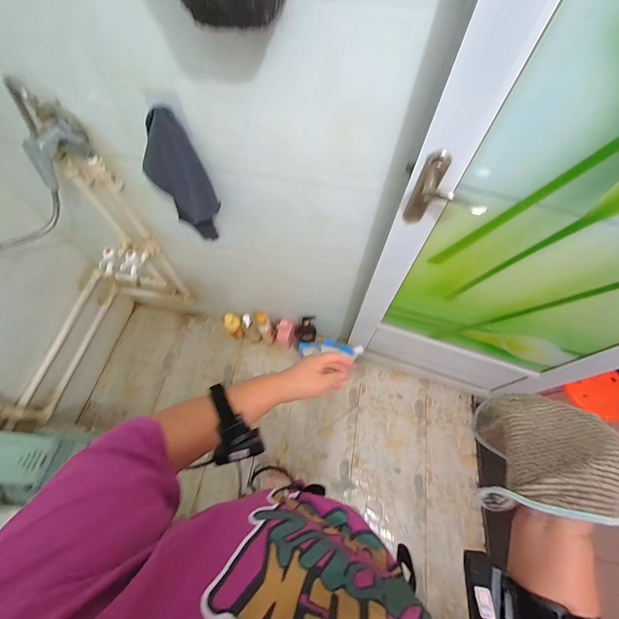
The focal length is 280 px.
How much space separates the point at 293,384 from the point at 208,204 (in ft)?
1.70

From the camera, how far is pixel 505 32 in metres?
0.33

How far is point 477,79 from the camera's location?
0.38 meters

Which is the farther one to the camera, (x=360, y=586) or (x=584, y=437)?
(x=584, y=437)

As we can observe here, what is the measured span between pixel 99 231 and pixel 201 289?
1.397 feet

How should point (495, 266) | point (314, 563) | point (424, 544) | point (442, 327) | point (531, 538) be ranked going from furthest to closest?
1. point (424, 544)
2. point (442, 327)
3. point (495, 266)
4. point (531, 538)
5. point (314, 563)

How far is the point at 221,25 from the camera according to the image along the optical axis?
36.9 cm

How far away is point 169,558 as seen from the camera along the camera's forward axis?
20.1 centimetres

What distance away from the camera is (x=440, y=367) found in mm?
1305

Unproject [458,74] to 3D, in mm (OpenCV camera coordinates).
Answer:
(198, -313, 378)

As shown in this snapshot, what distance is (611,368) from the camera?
78.6 cm

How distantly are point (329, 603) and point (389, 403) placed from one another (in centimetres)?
117.7

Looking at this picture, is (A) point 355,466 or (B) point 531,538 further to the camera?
(A) point 355,466

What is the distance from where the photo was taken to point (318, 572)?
0.23m

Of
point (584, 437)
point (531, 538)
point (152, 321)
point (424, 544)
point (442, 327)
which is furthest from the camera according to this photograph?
point (152, 321)

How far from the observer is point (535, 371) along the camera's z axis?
96.2cm

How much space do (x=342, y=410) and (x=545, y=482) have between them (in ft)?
3.36

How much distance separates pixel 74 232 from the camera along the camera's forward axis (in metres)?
1.01

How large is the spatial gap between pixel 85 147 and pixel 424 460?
1.51 meters

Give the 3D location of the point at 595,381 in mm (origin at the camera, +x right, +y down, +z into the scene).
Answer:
(1117, 280, 1111)

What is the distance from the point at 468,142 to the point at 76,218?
1.18 m

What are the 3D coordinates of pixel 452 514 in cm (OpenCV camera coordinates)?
(54.8, 78.5, 108.8)

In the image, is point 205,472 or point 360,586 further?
point 205,472
